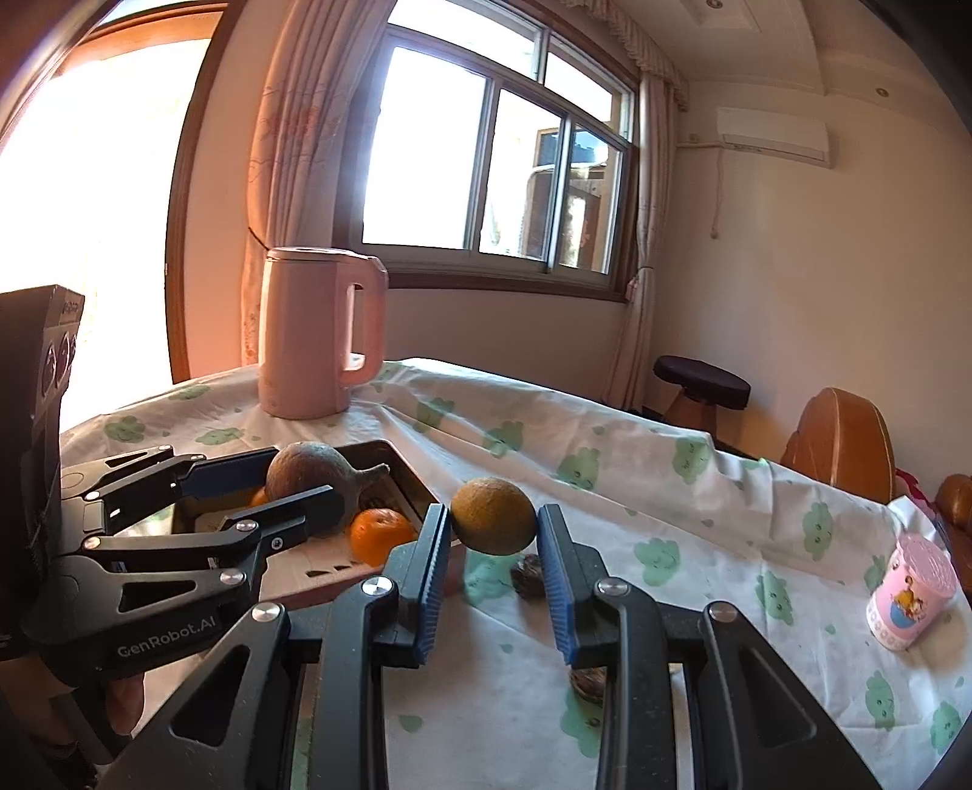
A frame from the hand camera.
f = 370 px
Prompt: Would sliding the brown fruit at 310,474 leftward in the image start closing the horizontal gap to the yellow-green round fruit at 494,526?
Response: no

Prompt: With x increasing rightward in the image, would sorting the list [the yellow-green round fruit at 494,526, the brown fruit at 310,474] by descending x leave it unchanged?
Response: yes

